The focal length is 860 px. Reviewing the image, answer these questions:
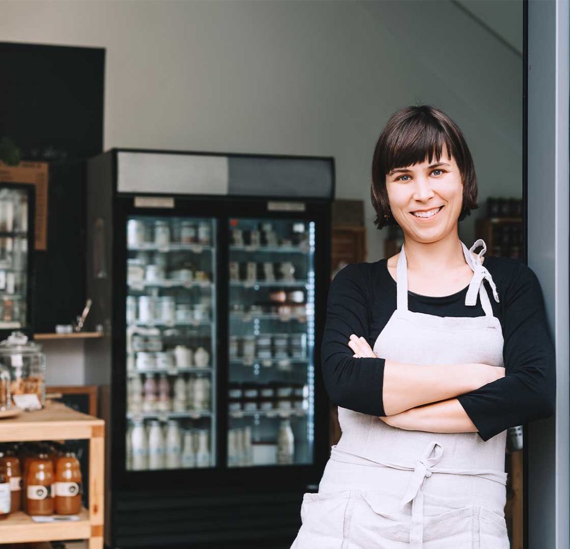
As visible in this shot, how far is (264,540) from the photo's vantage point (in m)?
5.35

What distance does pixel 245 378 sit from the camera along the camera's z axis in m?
5.88

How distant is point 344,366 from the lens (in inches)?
63.6

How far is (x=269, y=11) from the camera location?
640 centimetres

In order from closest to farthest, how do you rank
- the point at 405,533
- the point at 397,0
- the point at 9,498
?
the point at 405,533 → the point at 9,498 → the point at 397,0

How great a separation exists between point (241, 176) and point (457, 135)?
12.4 feet

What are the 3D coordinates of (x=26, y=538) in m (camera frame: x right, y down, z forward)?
(-0.86, 0.88, 2.87)

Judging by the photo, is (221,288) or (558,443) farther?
(221,288)

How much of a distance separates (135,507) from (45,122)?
8.92 feet

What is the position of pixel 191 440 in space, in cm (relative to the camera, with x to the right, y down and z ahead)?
(-62, 110, 571)

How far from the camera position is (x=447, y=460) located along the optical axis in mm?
1589

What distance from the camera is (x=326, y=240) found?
18.2ft

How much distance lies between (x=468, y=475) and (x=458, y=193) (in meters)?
0.54

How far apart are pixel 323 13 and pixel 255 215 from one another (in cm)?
201

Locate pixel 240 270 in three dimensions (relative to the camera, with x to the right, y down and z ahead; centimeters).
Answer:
(-30, -3, 568)

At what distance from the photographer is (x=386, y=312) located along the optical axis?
1.70 m

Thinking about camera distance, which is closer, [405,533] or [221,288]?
[405,533]

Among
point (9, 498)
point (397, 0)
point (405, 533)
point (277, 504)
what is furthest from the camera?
point (397, 0)

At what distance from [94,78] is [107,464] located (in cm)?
269

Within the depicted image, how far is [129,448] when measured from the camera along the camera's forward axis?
5578 millimetres

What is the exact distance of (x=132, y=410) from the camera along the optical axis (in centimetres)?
548

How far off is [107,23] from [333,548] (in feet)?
17.1

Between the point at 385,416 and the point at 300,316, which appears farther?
the point at 300,316
